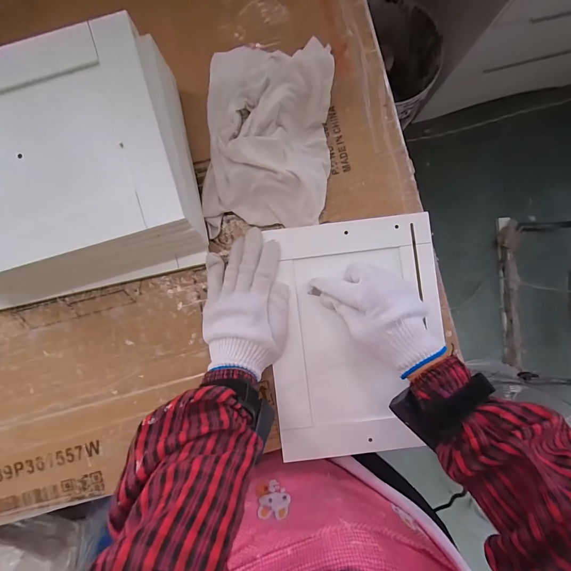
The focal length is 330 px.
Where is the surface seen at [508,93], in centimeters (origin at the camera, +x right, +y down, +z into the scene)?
(68.6, -59.0, 100.2)

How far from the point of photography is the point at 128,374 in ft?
1.38

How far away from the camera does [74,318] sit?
41.7cm

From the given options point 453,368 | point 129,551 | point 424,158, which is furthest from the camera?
point 424,158

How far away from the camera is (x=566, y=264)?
1.11m

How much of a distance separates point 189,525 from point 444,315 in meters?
0.37

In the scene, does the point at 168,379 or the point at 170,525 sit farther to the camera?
the point at 168,379

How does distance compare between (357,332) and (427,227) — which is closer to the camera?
(357,332)

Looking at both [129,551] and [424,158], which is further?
[424,158]

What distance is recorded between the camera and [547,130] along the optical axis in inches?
45.69

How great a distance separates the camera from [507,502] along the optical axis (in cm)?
26.7

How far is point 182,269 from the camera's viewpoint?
419 mm

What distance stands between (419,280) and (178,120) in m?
0.35

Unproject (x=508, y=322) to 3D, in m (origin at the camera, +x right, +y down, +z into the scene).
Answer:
(0.816, 0.136, 1.195)

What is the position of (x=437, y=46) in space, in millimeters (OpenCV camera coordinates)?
(386, -607, 828)

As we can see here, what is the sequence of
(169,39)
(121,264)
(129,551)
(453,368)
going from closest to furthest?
(129,551) → (453,368) → (121,264) → (169,39)

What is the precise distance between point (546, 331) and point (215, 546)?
4.469ft

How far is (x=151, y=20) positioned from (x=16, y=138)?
9.54 inches

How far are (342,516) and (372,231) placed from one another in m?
0.32

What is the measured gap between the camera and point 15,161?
1.385ft

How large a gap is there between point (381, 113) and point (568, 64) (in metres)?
0.96

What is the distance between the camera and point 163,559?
0.18m

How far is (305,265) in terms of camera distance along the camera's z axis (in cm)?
41.6
